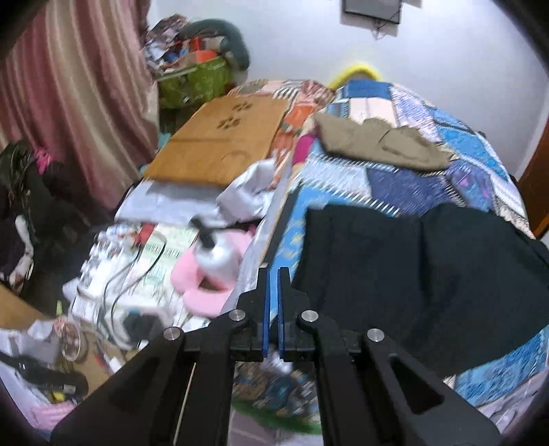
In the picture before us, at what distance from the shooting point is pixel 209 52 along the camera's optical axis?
107.7 centimetres

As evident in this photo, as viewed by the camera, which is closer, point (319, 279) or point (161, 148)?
point (319, 279)

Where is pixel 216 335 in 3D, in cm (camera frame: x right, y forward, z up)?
(-2.1, 6.5, -4.1)

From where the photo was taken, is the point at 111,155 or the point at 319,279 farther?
the point at 111,155

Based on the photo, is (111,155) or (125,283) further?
(111,155)

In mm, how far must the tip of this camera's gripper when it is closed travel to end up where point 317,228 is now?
111

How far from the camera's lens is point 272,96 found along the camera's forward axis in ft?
2.730

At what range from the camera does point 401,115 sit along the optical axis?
0.570 meters

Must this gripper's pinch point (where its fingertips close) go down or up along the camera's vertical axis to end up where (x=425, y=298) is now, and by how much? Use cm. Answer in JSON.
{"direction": "down", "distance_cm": 4.8}

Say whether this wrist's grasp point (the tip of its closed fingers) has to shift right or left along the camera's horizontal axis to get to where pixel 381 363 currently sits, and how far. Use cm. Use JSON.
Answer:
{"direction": "right", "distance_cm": 3.3}

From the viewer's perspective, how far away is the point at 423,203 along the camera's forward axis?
32.1 centimetres

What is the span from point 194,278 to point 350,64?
1673 millimetres

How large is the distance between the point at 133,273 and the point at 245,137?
1.534ft

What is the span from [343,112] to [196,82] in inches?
42.45

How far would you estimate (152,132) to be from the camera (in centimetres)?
124.1

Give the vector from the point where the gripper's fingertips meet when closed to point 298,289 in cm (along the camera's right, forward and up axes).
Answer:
(2.2, 6.2, -2.9)

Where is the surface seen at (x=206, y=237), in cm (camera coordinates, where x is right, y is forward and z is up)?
(-10.4, 30.8, -2.3)

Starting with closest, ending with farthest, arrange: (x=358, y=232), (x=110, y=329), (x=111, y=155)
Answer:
(x=358, y=232), (x=110, y=329), (x=111, y=155)

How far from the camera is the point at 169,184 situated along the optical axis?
570mm

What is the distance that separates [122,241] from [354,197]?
54.1 centimetres

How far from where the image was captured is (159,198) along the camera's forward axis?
54.9cm

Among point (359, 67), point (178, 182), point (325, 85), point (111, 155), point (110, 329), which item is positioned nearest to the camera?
point (110, 329)

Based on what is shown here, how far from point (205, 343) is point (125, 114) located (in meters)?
1.551

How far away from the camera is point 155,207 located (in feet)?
1.747

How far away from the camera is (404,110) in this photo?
22.76 inches

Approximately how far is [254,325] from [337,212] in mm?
185

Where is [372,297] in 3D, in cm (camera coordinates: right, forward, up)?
(9.6, 18.5, -7.6)
